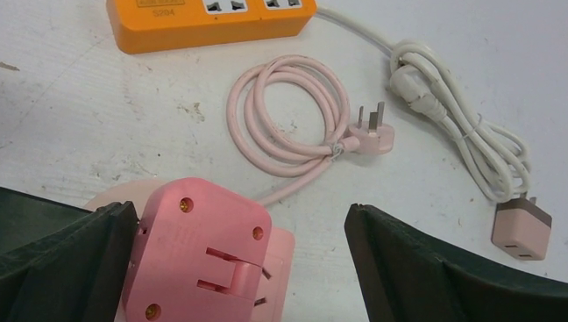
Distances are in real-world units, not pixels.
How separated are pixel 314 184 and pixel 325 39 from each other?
138 mm

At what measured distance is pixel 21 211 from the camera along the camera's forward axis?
154mm

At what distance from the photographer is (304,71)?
1.082ft

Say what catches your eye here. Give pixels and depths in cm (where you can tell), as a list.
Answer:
- pink cord [281,116]
- table [10,111]: 22.3 cm
- cube [194,282]: 13.9 cm
- white cord [448,121]

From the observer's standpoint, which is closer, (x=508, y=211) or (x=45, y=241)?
(x=45, y=241)

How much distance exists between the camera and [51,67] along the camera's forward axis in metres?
0.241

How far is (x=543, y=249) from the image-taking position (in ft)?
1.181

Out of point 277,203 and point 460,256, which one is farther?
point 277,203

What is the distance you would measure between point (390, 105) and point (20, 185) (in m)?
0.304

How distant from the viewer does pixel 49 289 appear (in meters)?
0.081

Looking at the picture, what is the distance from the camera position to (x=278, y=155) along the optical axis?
29.7 cm

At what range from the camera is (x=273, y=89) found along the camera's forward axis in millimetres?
313

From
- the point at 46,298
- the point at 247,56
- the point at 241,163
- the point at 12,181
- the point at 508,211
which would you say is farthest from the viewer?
the point at 508,211

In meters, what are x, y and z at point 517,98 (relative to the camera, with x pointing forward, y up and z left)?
(0.449, 0.069, -0.259)

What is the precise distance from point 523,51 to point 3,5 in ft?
1.745

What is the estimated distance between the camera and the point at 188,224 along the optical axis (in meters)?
0.141

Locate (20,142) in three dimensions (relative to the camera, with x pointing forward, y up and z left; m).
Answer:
(0.221, 0.012, 0.165)

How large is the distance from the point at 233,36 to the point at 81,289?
0.787ft
